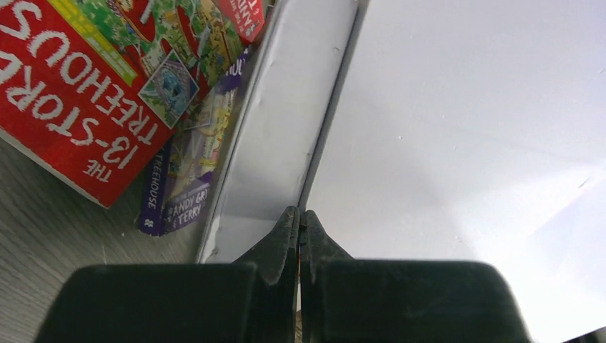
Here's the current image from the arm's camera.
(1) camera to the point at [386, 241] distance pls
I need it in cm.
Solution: about 85.3 cm
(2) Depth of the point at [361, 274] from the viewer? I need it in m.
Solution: about 0.033 m
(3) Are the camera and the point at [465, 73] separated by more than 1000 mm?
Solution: no
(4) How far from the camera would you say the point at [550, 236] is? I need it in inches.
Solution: about 26.3 in
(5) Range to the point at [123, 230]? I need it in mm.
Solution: about 242 mm
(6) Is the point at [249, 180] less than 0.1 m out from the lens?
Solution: no
